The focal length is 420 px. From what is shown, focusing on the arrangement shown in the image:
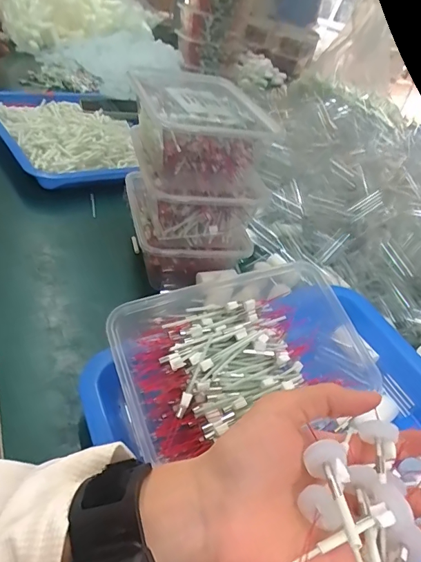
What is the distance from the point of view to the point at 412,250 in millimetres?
510

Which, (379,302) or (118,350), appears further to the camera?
(379,302)

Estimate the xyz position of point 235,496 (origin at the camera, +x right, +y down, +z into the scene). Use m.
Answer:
(0.011, 0.099, 0.192)

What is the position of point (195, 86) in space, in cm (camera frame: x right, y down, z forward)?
(-1.5, -19.9, 42.9)

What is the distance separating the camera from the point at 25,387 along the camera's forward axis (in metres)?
0.321

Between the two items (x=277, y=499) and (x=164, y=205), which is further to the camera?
(x=164, y=205)

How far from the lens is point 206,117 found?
37.0 centimetres

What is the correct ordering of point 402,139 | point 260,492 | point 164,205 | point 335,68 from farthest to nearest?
point 335,68, point 402,139, point 164,205, point 260,492

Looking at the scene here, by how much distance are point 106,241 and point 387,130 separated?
2.065 ft

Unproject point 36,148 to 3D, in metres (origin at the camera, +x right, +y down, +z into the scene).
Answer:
(-0.254, -0.194, 0.610)

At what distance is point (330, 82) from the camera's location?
100.2 centimetres

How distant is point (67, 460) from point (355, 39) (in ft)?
3.881

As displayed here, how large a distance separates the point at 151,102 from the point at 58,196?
0.746 ft

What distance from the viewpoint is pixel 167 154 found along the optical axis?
386 millimetres

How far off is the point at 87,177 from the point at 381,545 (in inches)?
20.86

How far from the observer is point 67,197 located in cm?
55.9

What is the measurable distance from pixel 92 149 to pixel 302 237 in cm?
33.6

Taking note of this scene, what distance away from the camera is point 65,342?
36.9 cm

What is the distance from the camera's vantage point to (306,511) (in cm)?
20.2

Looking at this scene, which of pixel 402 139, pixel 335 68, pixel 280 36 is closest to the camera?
pixel 402 139

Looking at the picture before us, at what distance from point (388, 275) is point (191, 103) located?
0.981 feet

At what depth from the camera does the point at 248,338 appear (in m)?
0.304

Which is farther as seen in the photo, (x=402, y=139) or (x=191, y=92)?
(x=402, y=139)
